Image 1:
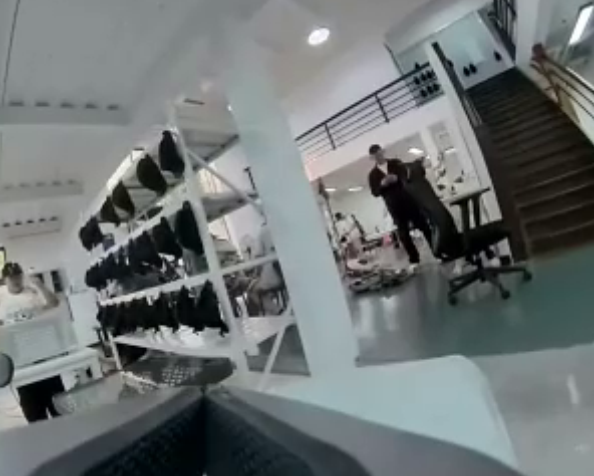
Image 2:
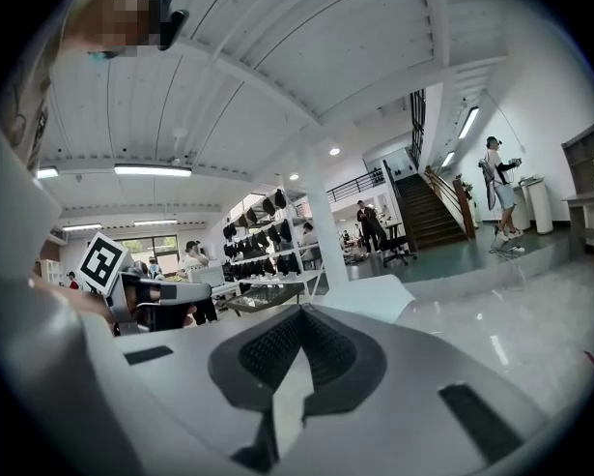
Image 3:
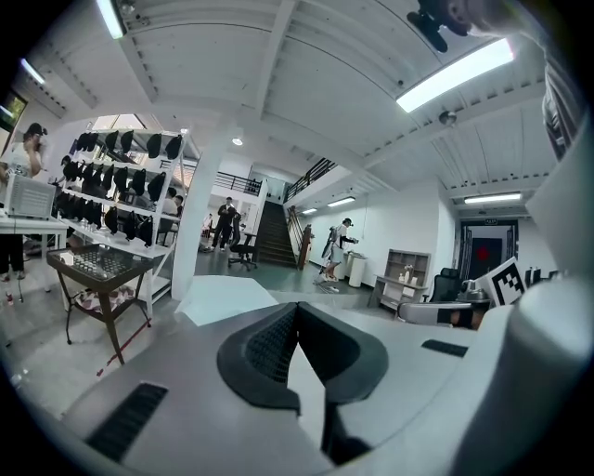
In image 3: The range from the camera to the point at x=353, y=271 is 3.2 metres.
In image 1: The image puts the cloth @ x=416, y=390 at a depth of 0.7 metres.
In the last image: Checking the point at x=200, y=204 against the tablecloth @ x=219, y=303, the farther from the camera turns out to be the point at x=200, y=204.
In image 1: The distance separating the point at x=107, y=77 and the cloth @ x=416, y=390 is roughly 2.9 metres.
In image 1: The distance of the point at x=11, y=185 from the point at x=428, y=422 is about 4.8 metres.
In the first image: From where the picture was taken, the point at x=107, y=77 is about 2.1 metres away.
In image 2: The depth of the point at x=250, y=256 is 2.7 metres.
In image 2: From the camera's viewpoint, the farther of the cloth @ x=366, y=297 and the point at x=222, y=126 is the point at x=222, y=126.
